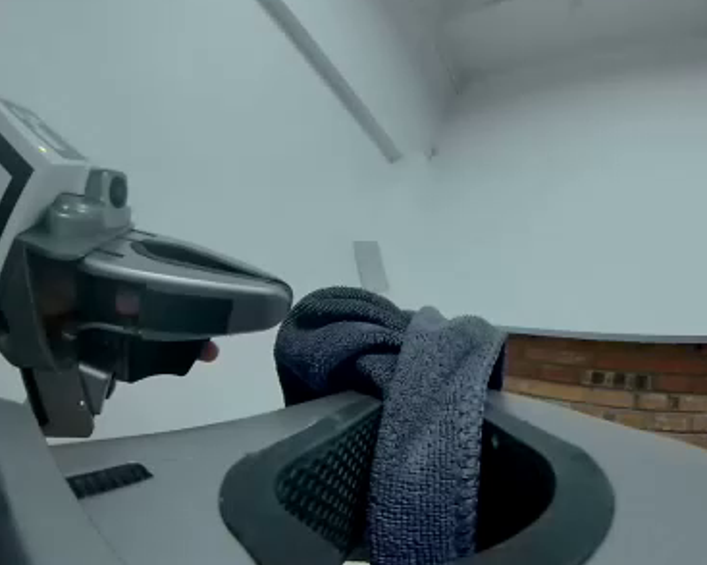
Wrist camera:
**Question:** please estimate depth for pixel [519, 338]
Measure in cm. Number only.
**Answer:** 98.3

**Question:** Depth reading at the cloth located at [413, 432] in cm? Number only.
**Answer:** 8.3

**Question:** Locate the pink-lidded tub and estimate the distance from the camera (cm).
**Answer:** pink-lidded tub not found

